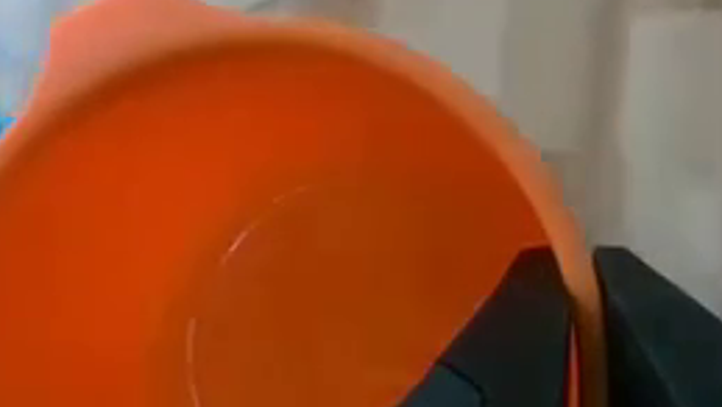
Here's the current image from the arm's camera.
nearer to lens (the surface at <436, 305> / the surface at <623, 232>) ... the surface at <436, 305>
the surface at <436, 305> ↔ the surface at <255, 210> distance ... 0.032 meters
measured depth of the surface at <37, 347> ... 0.135 meters
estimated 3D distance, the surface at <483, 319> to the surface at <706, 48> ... 0.225 meters
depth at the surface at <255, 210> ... 0.142 meters
